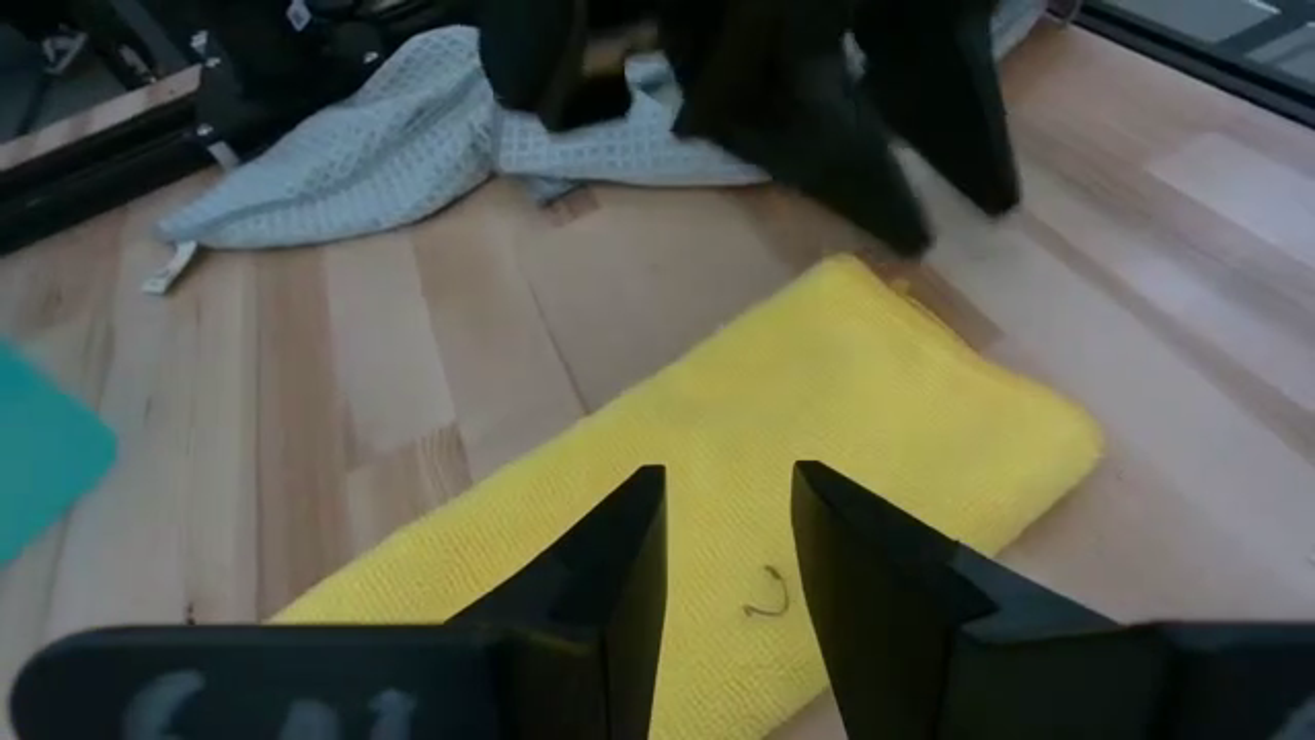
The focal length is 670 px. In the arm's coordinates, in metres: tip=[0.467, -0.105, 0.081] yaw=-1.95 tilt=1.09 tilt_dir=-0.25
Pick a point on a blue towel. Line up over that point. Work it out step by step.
Blue towel: at (56, 442)
Spot straight below the gripper: (781, 657)
Offset right in the picture ≈ -0.263 m
Offset up in the picture ≈ 0.090 m
Picture right, in the arm's axes = (cos(yaw), sin(yaw)) = (cos(-1.95), sin(-1.95)) = (-0.370, -0.929)
Picture up, in the arm's axes = (-sin(yaw), cos(yaw)) = (0.929, -0.370)
Move = offset right × picture right + offset up × picture up = -0.263 × (-0.370, -0.929) + 0.090 × (0.929, -0.370) = (0.181, 0.211) m
New position = tip + move = (0.467, -0.105) + (0.181, 0.211) = (0.648, 0.106) m
Length of the move = √(0.181² + 0.211²) = 0.278 m
Lined up to begin with (within 0.02 m)? 0.278 ≥ 0.02, so no
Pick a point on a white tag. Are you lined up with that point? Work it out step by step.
White tag: at (161, 280)
Spot straight below the gripper: (781, 657)
Offset right in the picture ≈ -0.299 m
Offset up in the picture ≈ 0.210 m
Picture right, in the arm's axes = (cos(yaw), sin(yaw)) = (cos(-1.95), sin(-1.95)) = (-0.370, -0.929)
Picture up, in the arm's axes = (-sin(yaw), cos(yaw)) = (0.929, -0.370)
Move = offset right × picture right + offset up × picture up = -0.299 × (-0.370, -0.929) + 0.210 × (0.929, -0.370) = (0.306, 0.200) m
New position = tip + move = (0.467, -0.105) + (0.306, 0.200) = (0.773, 0.095) m
Length of the move = √(0.306² + 0.200²) = 0.366 m
Lined up (within 0.02 m)? 0.366 ≥ 0.02, so no
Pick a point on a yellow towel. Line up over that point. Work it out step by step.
Yellow towel: at (837, 381)
Spot straight below the gripper: (781, 657)
Offset right in the picture ≈ 0.027 m
Offset up in the picture ≈ 0.075 m
Picture right, in the arm's axes = (cos(yaw), sin(yaw)) = (cos(-1.95), sin(-1.95)) = (-0.370, -0.929)
Picture up, in the arm's axes = (-sin(yaw), cos(yaw)) = (0.929, -0.370)
Move = offset right × picture right + offset up × picture up = 0.027 × (-0.370, -0.929) + 0.075 × (0.929, -0.370) = (0.060, -0.053) m
New position = tip + move = (0.467, -0.105) + (0.060, -0.053) = (0.527, -0.158) m
Length of the move = √(0.060² + (-0.053)²) = 0.080 m
Lined up to begin with (within 0.02 m)? 0.080 ≥ 0.02, so no
